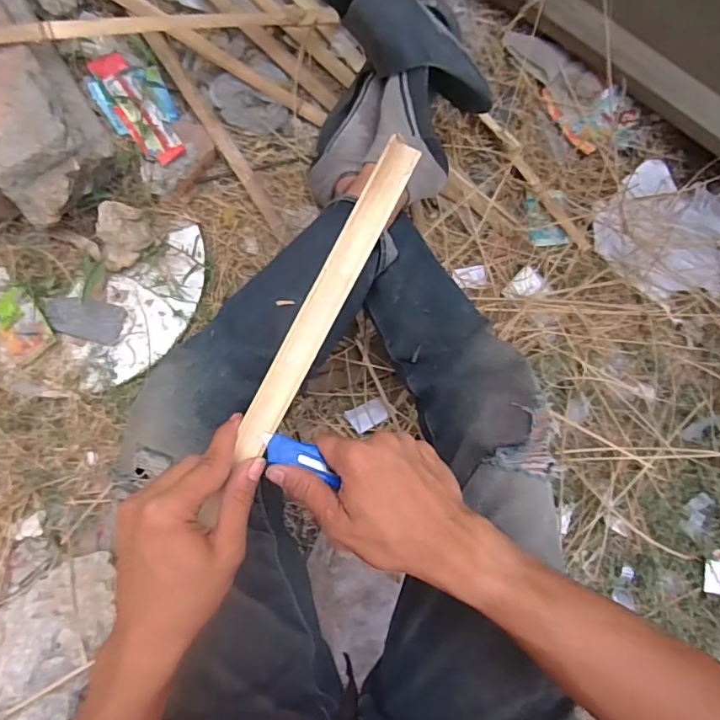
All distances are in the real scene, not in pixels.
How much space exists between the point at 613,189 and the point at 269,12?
61.4 cm

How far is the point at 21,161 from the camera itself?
661 millimetres

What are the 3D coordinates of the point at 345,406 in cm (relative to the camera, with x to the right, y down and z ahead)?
(-2.0, 7.2, 79.6)

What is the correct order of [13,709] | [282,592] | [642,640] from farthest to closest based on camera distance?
[13,709] > [282,592] > [642,640]

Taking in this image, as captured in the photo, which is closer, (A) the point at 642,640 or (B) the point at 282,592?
(A) the point at 642,640

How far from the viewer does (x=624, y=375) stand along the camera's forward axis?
0.81 m

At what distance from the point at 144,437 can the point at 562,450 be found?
0.59 m

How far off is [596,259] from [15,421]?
898 millimetres

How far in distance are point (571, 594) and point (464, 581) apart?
0.08 metres

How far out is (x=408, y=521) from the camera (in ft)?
1.14

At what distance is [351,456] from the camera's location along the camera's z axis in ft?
1.19

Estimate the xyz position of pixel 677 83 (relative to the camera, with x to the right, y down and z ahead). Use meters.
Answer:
(0.519, -0.449, 0.848)

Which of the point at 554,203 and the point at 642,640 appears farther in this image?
the point at 554,203

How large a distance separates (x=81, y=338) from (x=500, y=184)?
0.67 meters

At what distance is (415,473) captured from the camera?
1.198 feet

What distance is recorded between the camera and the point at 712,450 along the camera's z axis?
2.466 ft

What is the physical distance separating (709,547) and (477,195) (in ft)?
2.06

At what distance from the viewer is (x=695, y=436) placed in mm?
774

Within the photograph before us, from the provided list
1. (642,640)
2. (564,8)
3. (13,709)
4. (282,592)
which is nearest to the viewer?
(642,640)

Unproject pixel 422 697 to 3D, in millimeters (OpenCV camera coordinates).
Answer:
(56, 299, 456)

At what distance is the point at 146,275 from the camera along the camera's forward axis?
2.622 feet

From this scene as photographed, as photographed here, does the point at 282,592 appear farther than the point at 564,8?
No

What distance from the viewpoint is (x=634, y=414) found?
2.512 ft
